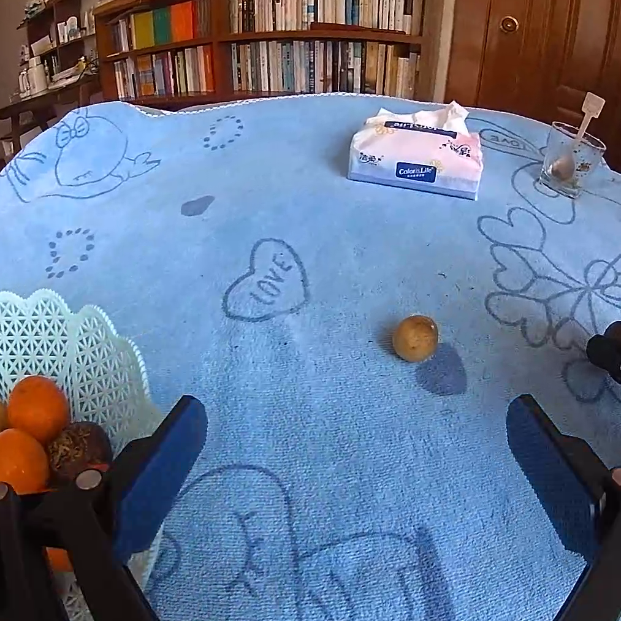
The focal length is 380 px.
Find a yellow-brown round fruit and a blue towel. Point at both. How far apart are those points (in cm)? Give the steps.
Yellow-brown round fruit: pixel (417, 333), depth ≈ 20.4 cm
Blue towel: pixel (355, 530), depth ≈ 14.3 cm
Offset in the image plane ≈ 8.9 cm
Depth offset = 20.4 - 14.3 = 6.1 cm
Straight-line distance = √(offset in the image plane² + depth offset²) = √(8.9² + 6.1²) = 10.8 cm
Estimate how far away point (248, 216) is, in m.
0.304
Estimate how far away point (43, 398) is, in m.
0.140
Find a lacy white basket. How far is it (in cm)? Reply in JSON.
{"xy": [86, 350], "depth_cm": 16.6}
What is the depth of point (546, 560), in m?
0.127
